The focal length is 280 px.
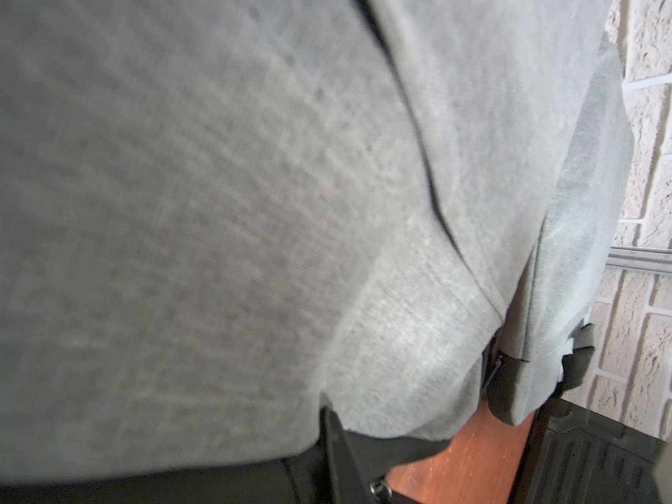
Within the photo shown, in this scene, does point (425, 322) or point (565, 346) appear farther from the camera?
point (565, 346)

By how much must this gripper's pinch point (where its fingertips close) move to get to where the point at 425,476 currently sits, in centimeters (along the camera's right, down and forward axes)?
(7.1, 9.6, 10.9)

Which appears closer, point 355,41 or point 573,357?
point 355,41

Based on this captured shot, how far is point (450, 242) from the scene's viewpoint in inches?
4.51

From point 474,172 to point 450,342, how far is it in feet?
0.23

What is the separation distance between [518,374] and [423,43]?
247mm

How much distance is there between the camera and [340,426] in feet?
0.28

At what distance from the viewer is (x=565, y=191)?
0.23 metres

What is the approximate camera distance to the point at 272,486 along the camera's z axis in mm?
62

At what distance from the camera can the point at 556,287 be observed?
24.8 cm

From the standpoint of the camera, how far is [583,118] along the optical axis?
22.0cm

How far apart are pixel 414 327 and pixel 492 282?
58 mm

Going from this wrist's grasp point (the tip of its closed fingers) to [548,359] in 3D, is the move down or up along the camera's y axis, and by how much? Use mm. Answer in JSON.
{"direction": "down", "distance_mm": 38}

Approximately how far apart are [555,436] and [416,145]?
0.60 meters

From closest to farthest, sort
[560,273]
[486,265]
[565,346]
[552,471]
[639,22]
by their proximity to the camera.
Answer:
[486,265] < [560,273] < [565,346] < [639,22] < [552,471]

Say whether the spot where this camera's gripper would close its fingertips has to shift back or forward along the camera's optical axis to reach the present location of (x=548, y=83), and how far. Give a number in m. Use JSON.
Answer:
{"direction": "forward", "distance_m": 0.041}

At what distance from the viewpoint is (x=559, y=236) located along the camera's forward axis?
23.5cm

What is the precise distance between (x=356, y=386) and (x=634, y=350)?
0.80 m

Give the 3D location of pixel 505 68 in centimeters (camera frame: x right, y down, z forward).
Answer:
(5.8, -6.0, 10.5)

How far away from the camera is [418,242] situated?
0.10 metres

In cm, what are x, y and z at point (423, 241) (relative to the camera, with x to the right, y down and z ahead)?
(3.0, -0.3, 10.2)

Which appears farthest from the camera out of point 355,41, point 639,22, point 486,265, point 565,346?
point 639,22

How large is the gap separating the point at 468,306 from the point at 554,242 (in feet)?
0.47

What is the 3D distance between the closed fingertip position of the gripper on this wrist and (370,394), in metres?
0.03

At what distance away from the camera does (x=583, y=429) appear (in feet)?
1.55

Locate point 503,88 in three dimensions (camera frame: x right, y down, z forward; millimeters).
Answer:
(59, -55, 108)

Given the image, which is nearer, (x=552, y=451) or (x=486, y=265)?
(x=486, y=265)
